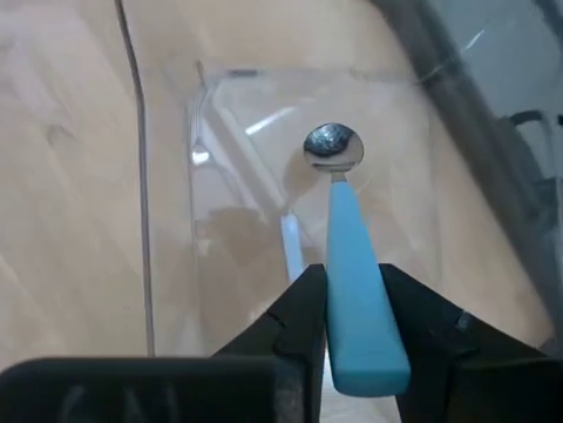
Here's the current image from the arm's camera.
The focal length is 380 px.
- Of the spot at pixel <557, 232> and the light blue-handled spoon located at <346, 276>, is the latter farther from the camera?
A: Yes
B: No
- B
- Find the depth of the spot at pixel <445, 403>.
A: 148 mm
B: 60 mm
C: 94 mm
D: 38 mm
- B
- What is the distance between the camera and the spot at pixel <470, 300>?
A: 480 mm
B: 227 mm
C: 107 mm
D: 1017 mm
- B
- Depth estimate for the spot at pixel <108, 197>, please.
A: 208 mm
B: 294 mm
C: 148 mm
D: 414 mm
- A
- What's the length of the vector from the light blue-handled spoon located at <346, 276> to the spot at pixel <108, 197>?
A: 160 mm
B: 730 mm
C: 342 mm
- A
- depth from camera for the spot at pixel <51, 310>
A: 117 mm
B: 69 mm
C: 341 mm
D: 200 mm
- D
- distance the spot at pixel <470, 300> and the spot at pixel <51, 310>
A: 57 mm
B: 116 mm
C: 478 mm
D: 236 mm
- D
